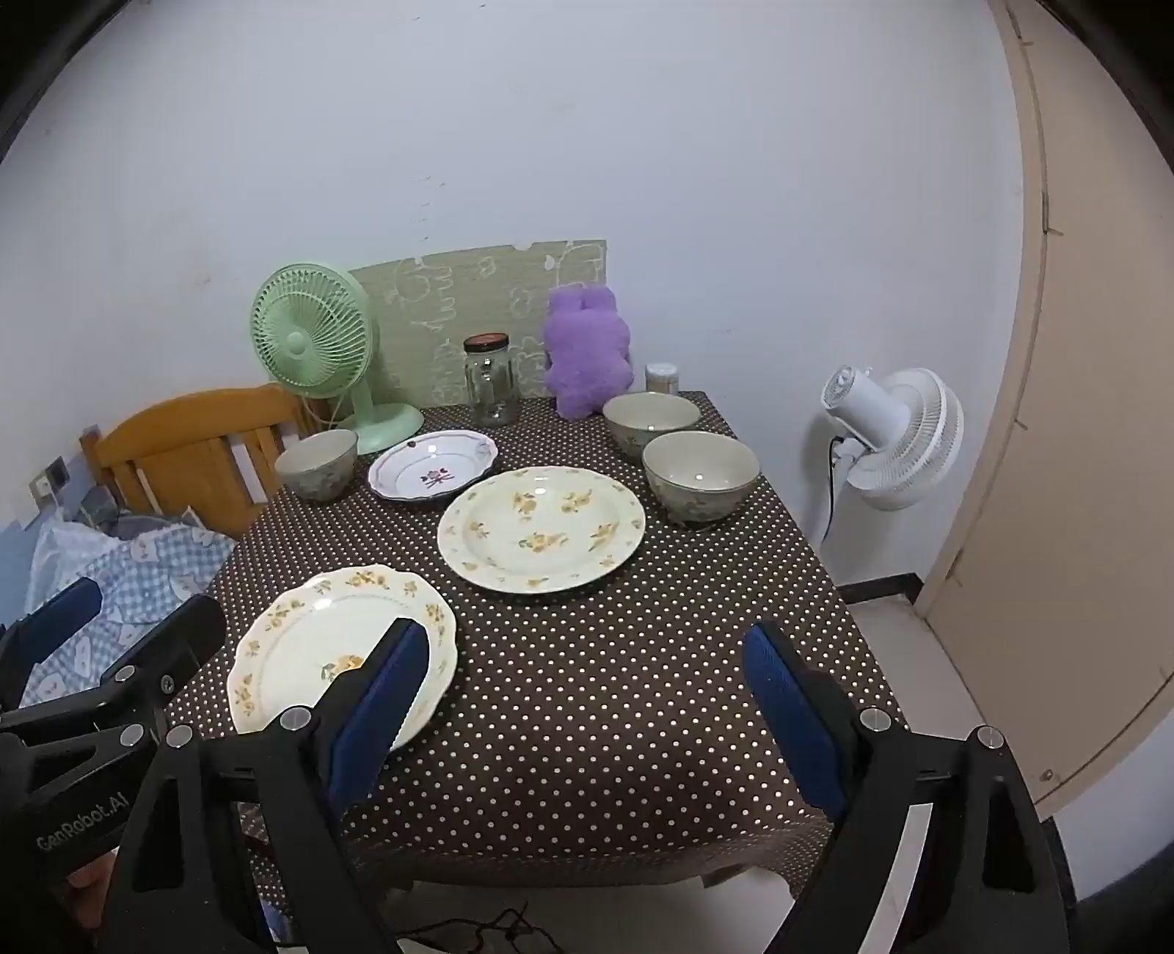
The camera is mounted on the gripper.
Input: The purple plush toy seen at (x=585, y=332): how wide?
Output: ~12.8 centimetres
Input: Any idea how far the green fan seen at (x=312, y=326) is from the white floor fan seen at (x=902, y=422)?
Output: ~94.4 centimetres
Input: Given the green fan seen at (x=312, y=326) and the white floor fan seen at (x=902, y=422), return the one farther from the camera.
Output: The white floor fan
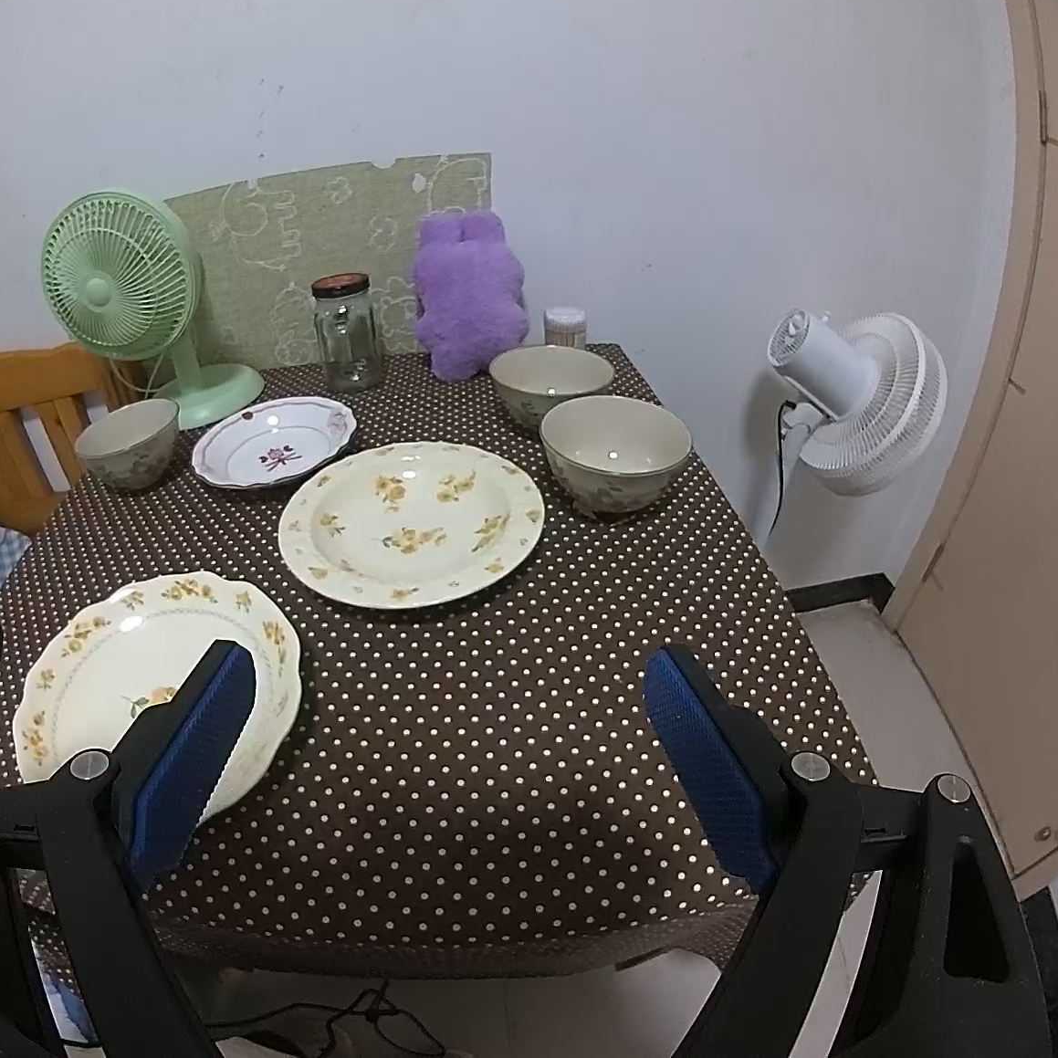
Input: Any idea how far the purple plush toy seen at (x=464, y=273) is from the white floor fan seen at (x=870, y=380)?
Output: ~57.5 centimetres
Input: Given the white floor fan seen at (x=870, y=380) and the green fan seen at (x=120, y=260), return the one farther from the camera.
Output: The white floor fan
